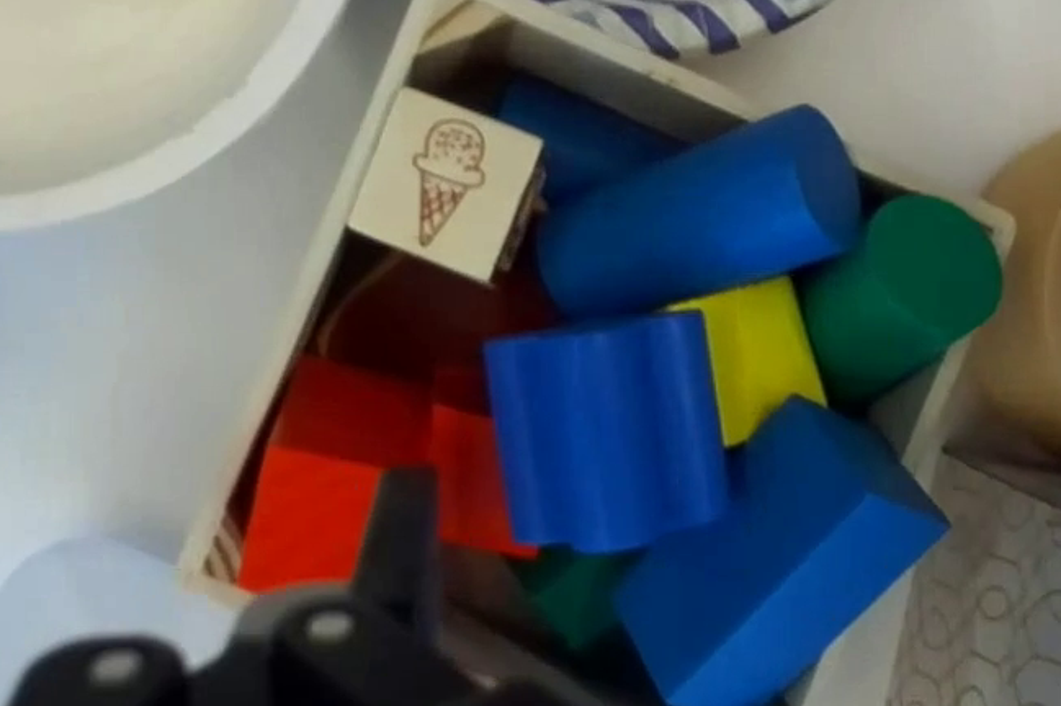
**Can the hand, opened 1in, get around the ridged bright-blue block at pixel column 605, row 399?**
no

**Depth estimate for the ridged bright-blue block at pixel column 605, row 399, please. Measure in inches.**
approx. 9.0in

